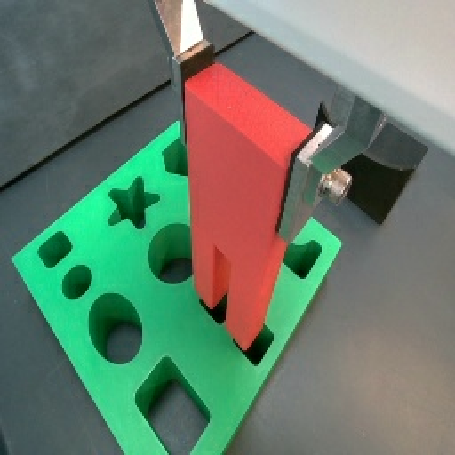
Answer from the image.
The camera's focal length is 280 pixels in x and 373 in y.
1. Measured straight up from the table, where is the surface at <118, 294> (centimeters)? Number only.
4.7
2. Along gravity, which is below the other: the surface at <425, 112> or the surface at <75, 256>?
surface at <75, 256>
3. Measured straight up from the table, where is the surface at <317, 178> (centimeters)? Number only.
20.1
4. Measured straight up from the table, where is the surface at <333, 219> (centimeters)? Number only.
0.0
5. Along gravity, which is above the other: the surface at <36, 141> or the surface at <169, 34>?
surface at <169, 34>
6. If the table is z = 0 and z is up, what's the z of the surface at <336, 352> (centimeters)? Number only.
0.0
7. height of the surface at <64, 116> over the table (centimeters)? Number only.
2.7
